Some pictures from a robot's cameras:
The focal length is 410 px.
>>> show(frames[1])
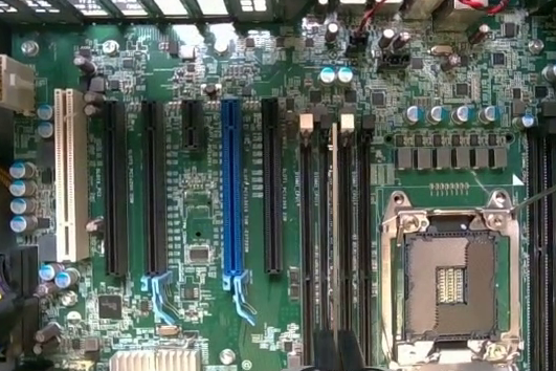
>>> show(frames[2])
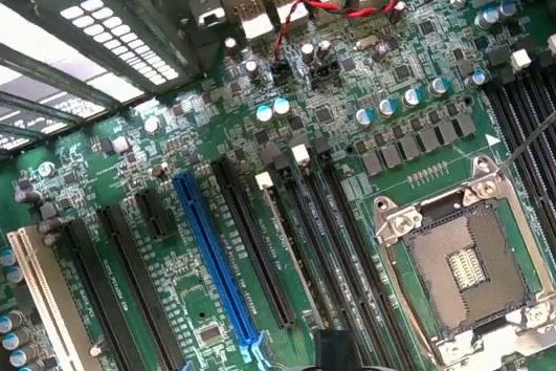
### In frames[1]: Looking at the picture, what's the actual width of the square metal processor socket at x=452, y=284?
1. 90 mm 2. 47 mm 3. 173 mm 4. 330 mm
2. 47 mm

